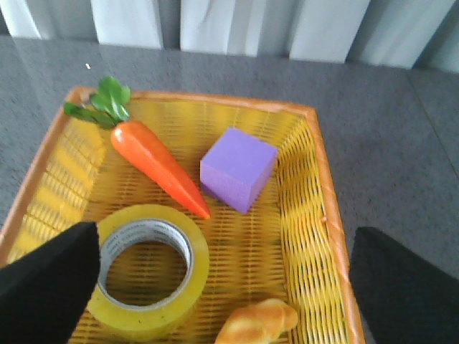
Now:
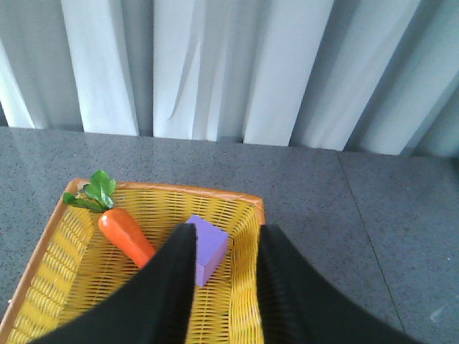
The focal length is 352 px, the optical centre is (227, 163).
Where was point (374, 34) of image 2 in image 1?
out of view
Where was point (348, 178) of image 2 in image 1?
[422, 98]
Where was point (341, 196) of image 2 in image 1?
[414, 118]
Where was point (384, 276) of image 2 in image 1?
out of view
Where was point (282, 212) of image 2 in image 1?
[341, 135]
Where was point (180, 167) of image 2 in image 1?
[213, 83]
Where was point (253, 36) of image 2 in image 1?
out of view
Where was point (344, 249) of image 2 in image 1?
[422, 178]
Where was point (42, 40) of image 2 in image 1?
out of view
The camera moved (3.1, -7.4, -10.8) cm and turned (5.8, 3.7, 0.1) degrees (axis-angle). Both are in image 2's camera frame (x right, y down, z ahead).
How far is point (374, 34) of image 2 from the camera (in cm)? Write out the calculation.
Match in image 1: out of view, so can't triangulate
Estimated depth ≈ 55.6 cm
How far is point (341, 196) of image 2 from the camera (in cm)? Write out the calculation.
Match in image 1: (414, 118)
Lens distortion: small
Without the rotation = (414, 118) rotated by (-5.8, -3.7, -0.1) degrees = (384, 154)
Disparity in x = 384 - 341 = 43 px
Pixels from centre = 384 - 227 = 157 px
Depth = (focal length × move right - pixels from centre × move ahead) / disparity = (352 × 3.1 - 157 × (-10.8)) / 43 = (1091.2 - (-1695.6)) / 43 = 2786.8 / 43 = 64.8 cm
